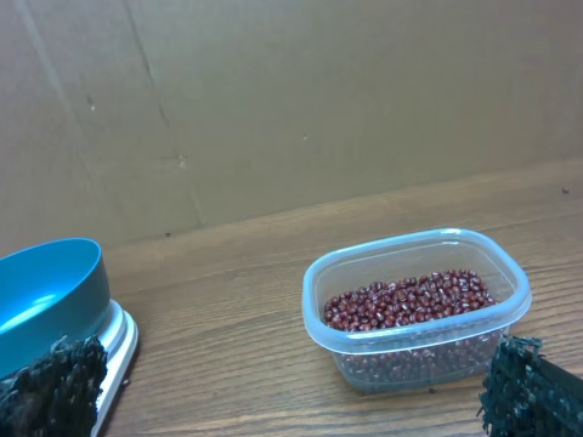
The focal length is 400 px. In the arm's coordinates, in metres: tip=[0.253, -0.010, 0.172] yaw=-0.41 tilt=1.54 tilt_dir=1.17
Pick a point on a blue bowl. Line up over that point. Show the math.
Blue bowl: at (32, 299)
Going straight down, the gripper lands: below the image
Error right in the image ≈ -0.324 m
Error up in the image ≈ 0.266 m
Image right, in the arm's axes = (cos(yaw), sin(yaw)) = (cos(-0.41), sin(-0.41)) = (0.917, -0.399)
Image up, in the arm's axes = (-sin(yaw), cos(yaw)) = (0.399, 0.917)
Move = error right × image right + error up × image up = -0.324 × (0.917, -0.399) + 0.266 × (0.399, 0.917) = (-0.191, 0.373) m
Target = tip + move = (0.253, -0.010) + (-0.191, 0.373) = (0.062, 0.363) m
Length of the move = √((-0.191)² + 0.373²) = 0.419 m
Lined up already (within 0.02 m)? 0.419 ≥ 0.02, so no
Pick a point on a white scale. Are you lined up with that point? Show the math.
White scale: at (118, 331)
Going straight down, the gripper lands: below the image
Error right in the image ≈ -0.211 m
Error up in the image ≈ 0.217 m
Image right, in the arm's axes = (cos(yaw), sin(yaw)) = (cos(-0.41), sin(-0.41)) = (0.917, -0.399)
Image up, in the arm's axes = (-sin(yaw), cos(yaw)) = (0.399, 0.917)
Move = error right × image right + error up × image up = -0.211 × (0.917, -0.399) + 0.217 × (0.399, 0.917) = (-0.107, 0.283) m
Target = tip + move = (0.253, -0.010) + (-0.107, 0.283) = (0.146, 0.273) m
Length of the move = √((-0.107)² + 0.283²) = 0.303 m
Lined up (within 0.02 m)? 0.303 ≥ 0.02, so no
